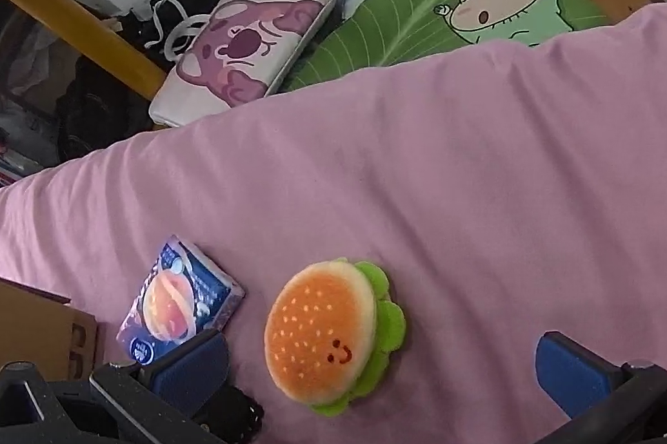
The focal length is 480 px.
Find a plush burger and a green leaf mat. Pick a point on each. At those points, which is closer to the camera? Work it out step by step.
Plush burger: pixel (328, 335), depth ~ 16.9 cm
Green leaf mat: pixel (431, 6), depth ~ 83.8 cm
Comparison: 16.9 < 83.8
Answer: plush burger
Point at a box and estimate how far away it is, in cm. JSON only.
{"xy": [12, 335], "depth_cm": 21.3}
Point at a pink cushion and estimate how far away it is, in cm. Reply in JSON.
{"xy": [244, 45], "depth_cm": 86.9}
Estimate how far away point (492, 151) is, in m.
0.19
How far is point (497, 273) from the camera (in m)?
0.18
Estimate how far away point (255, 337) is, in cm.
21.3
